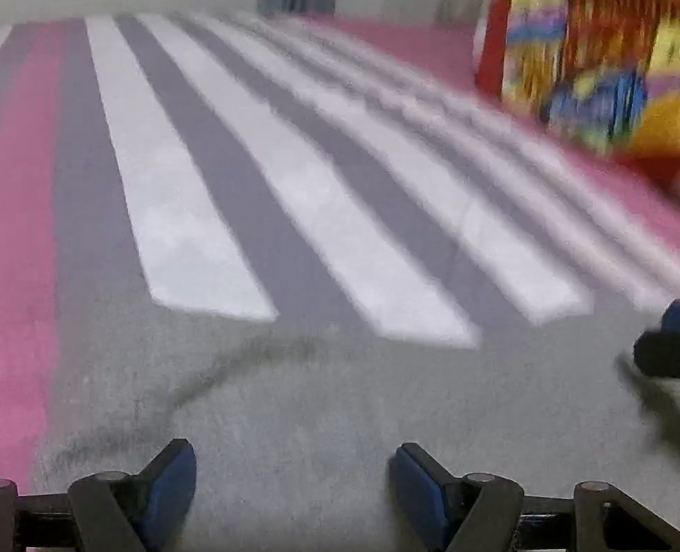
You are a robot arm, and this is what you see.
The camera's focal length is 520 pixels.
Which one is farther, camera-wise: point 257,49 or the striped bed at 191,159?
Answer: point 257,49
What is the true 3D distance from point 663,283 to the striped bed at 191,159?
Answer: roughly 38.1 cm
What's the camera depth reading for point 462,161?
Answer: roughly 46.4 cm
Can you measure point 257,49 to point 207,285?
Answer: roughly 57.4 cm
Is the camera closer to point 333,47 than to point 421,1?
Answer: yes
